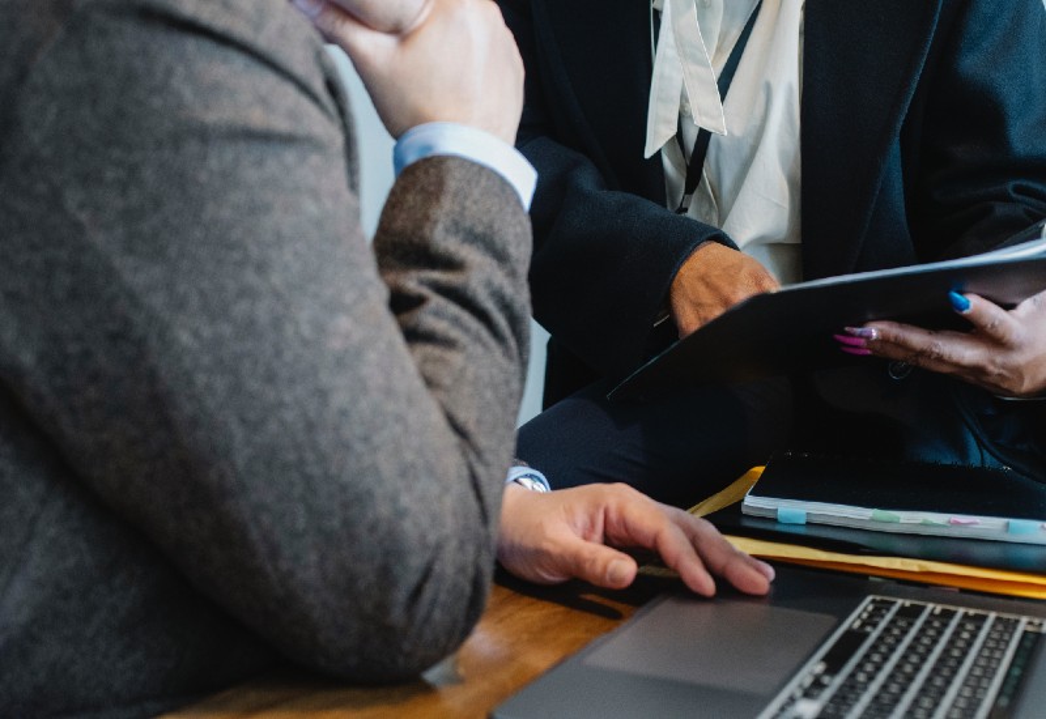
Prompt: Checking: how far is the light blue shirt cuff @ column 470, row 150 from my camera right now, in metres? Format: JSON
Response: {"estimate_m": 0.877}

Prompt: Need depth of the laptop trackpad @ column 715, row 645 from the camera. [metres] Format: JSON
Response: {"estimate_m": 0.925}

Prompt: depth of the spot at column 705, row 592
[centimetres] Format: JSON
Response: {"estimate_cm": 100.3}

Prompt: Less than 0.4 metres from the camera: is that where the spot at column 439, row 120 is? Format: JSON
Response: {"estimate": false}

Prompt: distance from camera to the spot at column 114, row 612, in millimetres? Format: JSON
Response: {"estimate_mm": 813}

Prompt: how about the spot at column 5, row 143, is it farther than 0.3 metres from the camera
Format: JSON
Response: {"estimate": true}

